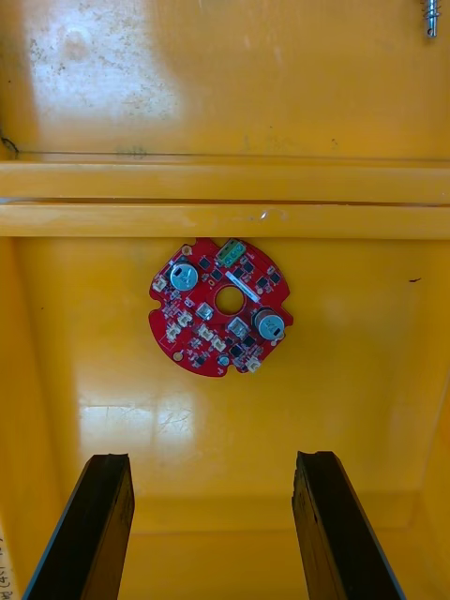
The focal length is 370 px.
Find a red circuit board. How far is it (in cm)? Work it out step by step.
Pixel: (177, 325)
Endpoints: (171, 359), (266, 256)
Apparent size = sqrt((266 - 171)^2 + (359 - 256)^2) = 140 px
Physical size ≈ 9.0 cm
Depth = focal length * physical size / apparent size = 370 * 9.0 / 140 = 23.8 cm
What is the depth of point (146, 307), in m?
0.24
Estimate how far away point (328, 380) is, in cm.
26.8
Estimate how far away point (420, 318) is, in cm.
25.5
